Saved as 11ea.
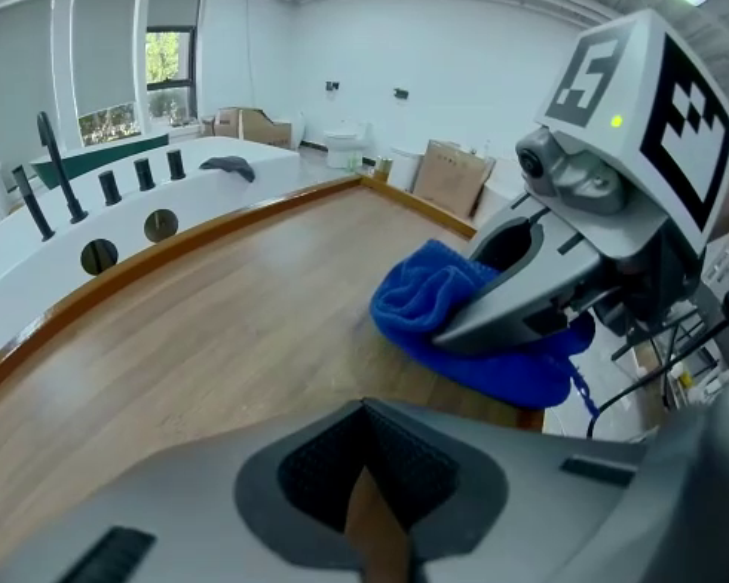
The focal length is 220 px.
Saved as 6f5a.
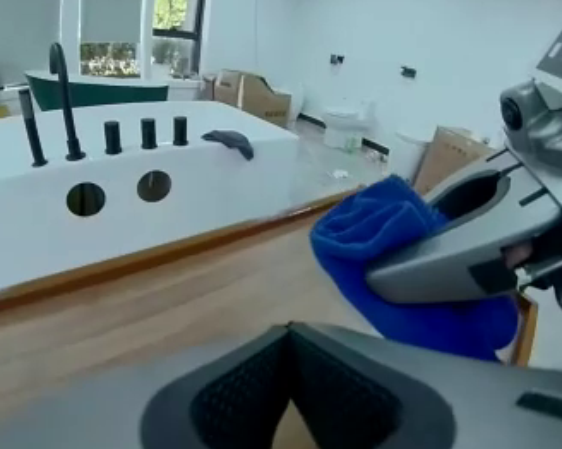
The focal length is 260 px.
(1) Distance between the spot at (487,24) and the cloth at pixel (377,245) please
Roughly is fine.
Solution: Close to 3.3m.
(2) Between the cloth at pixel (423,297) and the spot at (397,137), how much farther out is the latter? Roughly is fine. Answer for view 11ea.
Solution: Looks like 2.5m.
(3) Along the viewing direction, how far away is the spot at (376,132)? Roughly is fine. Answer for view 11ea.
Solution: The depth is 2.7m.
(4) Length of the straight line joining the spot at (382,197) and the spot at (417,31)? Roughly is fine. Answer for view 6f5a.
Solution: Roughly 3.4m in a straight line.
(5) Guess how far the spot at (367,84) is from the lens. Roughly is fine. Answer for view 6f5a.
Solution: 3.0m from the camera.
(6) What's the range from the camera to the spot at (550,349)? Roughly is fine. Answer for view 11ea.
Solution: Roughly 0.1m from the viewpoint.
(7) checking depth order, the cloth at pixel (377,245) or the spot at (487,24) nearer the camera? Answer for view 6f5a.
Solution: I'd say the cloth at pixel (377,245).
